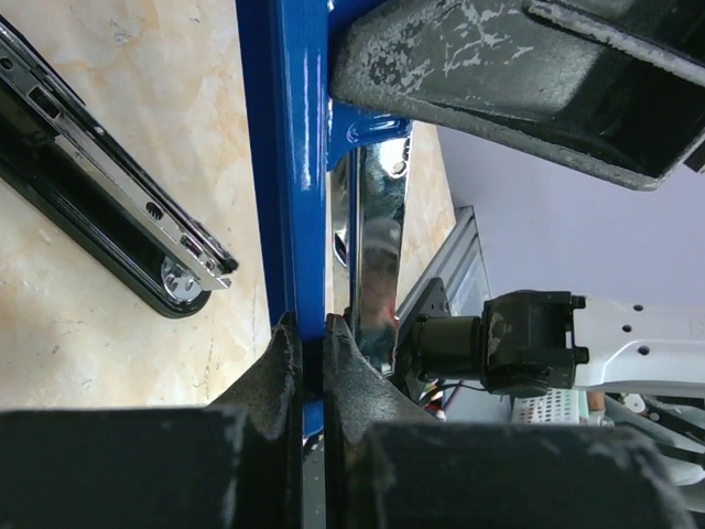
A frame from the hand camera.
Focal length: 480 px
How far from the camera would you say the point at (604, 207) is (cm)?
66.5
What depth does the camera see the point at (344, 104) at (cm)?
9.5
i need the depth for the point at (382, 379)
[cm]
9.3
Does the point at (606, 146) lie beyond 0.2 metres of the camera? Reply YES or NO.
NO.
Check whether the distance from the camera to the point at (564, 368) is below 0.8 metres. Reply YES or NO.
YES.
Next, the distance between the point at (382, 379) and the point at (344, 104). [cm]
5.5
